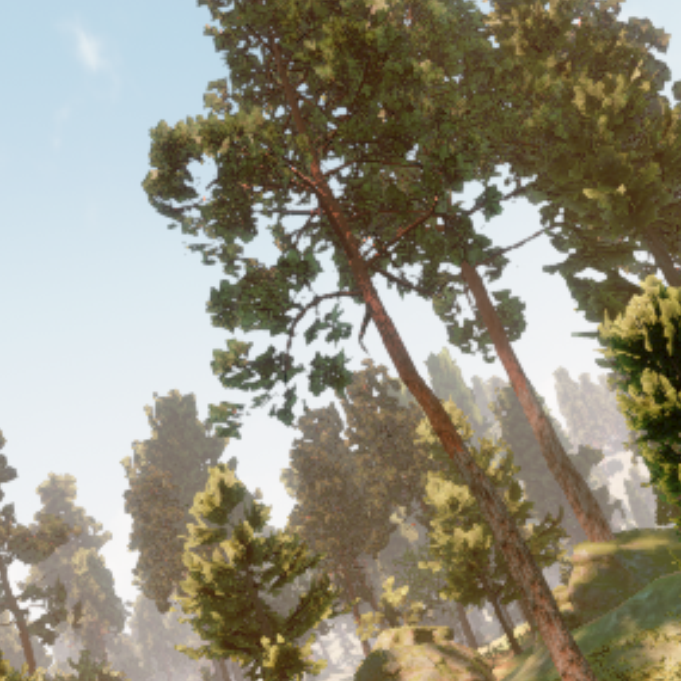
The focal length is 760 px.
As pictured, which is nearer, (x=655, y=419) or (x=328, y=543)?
(x=655, y=419)

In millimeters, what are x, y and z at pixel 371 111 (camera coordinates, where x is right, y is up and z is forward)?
(1881, 11906, 39697)

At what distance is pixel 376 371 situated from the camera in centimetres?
7898

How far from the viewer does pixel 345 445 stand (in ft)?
258

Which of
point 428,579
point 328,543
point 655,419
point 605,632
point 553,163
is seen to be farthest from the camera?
point 428,579

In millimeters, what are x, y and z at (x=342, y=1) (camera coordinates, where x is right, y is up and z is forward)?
(452, 19017, 43189)

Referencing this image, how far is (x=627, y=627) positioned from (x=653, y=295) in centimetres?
2865

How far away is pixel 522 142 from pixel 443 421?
27901mm

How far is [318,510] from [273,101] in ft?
125

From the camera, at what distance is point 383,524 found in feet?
239

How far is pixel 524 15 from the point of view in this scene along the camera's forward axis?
57.1m

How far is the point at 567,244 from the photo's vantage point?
174 feet

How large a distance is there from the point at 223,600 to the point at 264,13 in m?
31.3

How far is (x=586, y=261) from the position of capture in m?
54.6

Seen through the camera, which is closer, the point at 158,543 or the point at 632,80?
the point at 632,80

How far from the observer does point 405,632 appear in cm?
5144

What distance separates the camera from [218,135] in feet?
120

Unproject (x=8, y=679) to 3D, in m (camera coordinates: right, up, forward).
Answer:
(-16.91, -17.71, 42.95)

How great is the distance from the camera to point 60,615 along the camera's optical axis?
71752 mm

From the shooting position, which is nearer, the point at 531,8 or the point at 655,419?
the point at 655,419

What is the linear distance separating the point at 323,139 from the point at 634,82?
89.1 feet

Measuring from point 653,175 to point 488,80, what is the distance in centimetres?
1469

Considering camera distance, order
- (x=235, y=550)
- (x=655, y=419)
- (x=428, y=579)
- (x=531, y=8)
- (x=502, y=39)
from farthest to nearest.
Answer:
(x=428, y=579)
(x=502, y=39)
(x=531, y=8)
(x=235, y=550)
(x=655, y=419)
